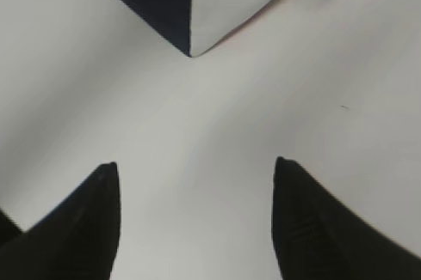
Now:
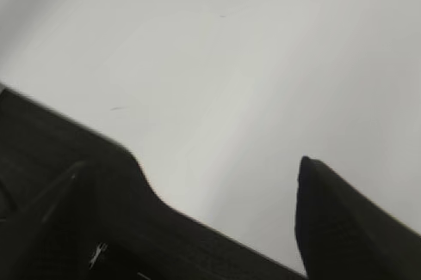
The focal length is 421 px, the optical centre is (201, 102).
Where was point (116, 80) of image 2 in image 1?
[152, 259]
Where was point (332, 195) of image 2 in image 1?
on the gripper
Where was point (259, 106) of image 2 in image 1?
out of view
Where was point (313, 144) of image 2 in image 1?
out of view
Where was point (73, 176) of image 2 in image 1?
on the gripper
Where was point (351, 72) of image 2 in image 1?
out of view
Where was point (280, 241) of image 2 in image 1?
out of view
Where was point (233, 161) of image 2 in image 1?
out of view
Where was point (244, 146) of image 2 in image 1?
out of view
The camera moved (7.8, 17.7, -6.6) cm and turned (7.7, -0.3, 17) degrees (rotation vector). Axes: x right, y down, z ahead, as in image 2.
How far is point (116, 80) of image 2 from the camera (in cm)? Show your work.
In image 1: (152, 259)
Lens distortion: small
Without the rotation = (152, 259) rotated by (-7.7, 0.3, -17) degrees = (211, 334)
Shift in y = 334 - 80 = 254 px
Pixels from centre = 334 - 102 = 232 px
Depth = (focal length * move down - pixels from centre * move ahead) / shift = (421 * 17.7 - 232 * (-6.6)) / 254 = (7451.7 - (-1531.2)) / 254 = 8982.9 / 254 = 35.4 cm
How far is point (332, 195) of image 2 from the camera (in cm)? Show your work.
In image 1: it moves with the camera, so can't triangulate
Depth: about 9.6 cm
